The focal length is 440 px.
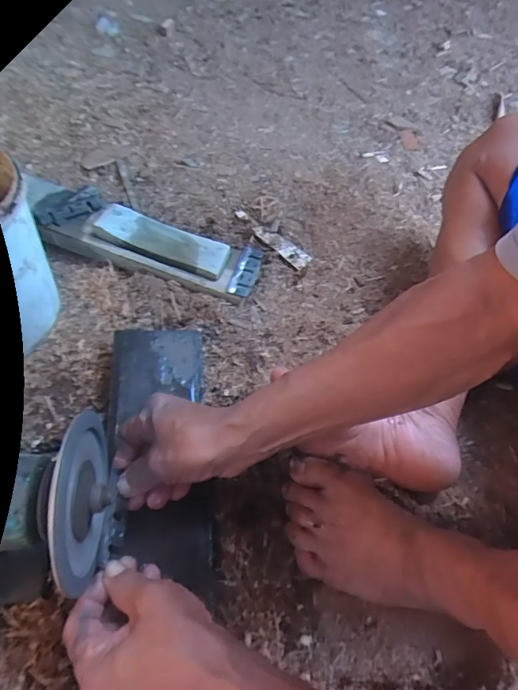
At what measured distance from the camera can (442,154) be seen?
0.804m

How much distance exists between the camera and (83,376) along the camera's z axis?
1.687ft

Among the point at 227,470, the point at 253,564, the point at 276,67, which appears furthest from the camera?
the point at 276,67

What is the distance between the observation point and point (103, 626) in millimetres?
318

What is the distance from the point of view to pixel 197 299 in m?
0.560

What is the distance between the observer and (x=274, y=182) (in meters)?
0.742

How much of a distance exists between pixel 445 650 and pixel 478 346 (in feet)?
1.039

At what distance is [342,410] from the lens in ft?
1.108

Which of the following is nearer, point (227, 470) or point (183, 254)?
point (227, 470)

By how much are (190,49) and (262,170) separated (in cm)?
46.2

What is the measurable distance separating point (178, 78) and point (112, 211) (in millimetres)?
501

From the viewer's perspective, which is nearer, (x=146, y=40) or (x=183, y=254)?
(x=183, y=254)

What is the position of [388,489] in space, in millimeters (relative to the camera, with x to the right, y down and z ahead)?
(134, 150, 460)

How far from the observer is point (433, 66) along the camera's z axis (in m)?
0.951

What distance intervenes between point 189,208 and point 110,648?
56.7 centimetres

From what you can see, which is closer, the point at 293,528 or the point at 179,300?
the point at 293,528

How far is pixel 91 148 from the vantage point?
74.7 centimetres

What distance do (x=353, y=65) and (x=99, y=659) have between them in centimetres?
108.8

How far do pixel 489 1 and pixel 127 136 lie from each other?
0.969m

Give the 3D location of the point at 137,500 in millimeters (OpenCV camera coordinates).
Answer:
(-107, 138, 393)

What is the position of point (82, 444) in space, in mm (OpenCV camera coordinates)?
(-130, 74, 327)

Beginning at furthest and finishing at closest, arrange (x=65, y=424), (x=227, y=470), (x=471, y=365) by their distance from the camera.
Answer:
(x=65, y=424) > (x=227, y=470) > (x=471, y=365)

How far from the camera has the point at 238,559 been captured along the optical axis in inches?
16.22
